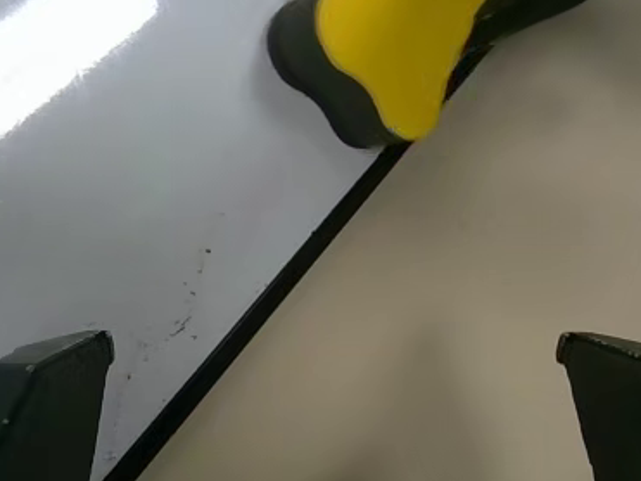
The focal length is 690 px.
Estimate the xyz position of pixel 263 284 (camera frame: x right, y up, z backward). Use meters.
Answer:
(-0.012, -0.009, -0.142)

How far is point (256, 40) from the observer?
0.149 m

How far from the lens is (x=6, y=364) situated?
7.5 cm

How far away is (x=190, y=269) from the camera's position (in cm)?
13.1

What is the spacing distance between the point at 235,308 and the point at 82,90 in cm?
5.0

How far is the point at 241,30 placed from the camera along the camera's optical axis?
5.80 inches

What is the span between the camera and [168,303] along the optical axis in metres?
0.127

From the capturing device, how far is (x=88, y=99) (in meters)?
0.125

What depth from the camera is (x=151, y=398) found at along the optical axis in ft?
0.398

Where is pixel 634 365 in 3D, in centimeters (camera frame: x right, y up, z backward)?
(3.9, -1.6, -8.6)

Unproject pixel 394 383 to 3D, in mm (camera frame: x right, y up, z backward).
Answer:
(16, -31, -145)

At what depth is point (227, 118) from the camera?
14.2 cm

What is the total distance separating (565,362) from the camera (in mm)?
108

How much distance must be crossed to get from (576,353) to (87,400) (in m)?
0.071

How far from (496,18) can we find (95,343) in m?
0.122
